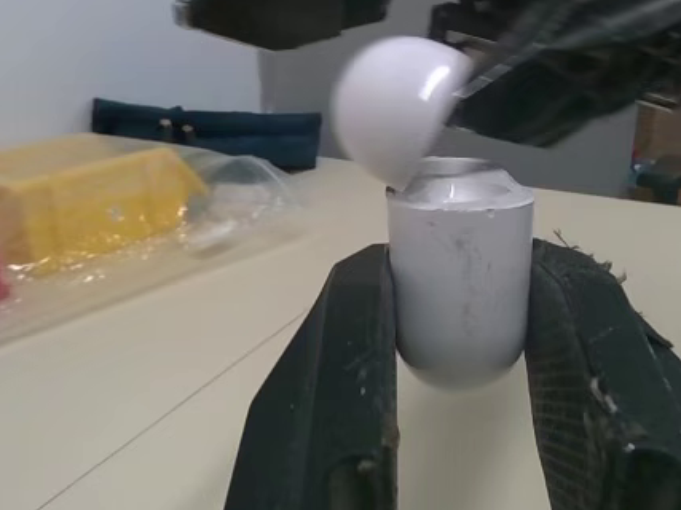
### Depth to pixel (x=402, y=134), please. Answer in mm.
87 mm

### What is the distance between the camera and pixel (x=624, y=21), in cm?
12.0 cm

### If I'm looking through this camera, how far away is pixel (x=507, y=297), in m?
0.083 m

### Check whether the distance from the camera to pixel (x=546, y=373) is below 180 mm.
Yes

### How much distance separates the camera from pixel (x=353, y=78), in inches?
3.5 in

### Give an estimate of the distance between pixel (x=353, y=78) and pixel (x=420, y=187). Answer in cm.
1.9 cm

